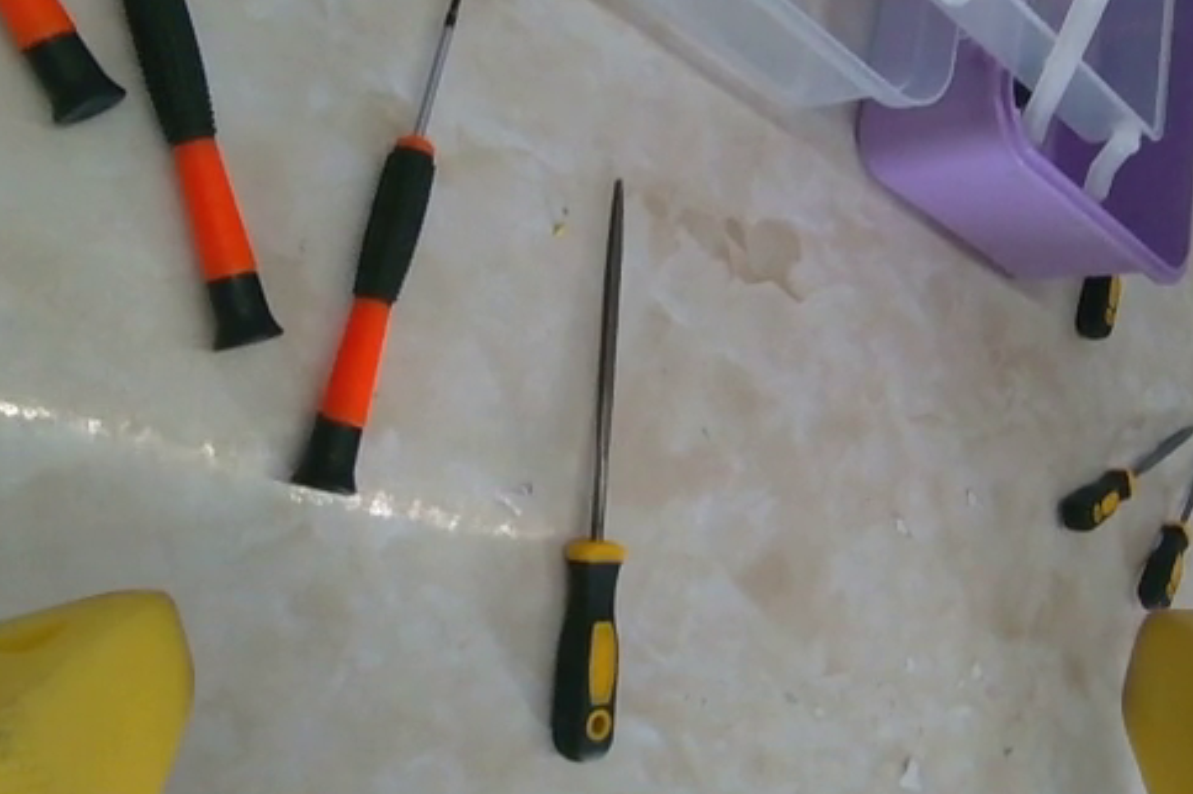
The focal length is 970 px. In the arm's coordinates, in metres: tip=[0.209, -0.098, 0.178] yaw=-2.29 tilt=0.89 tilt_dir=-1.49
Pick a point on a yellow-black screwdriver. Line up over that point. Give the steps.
Yellow-black screwdriver: at (590, 634)
Where the gripper would land: (176, 521)
Gap right in the image ≈ 0.109 m
Gap up in the image ≈ -0.036 m
Image right, in the arm's axes = (cos(yaw), sin(yaw)) = (cos(-2.29), sin(-2.29)) = (-0.659, -0.752)
Image up, in the arm's axes = (-sin(yaw), cos(yaw)) = (0.752, -0.659)
Move = gap right × image right + gap up × image up = 0.109 × (-0.659, -0.752) + (-0.036) × (0.752, -0.659) = (-0.099, -0.058) m
Target = tip + move = (0.209, -0.098) + (-0.099, -0.058) = (0.110, -0.156) m
Distance to move = √((-0.099)² + (-0.058)²) = 0.115 m
Already lined up (within 0.02 m)? 0.115 ≥ 0.02, so no
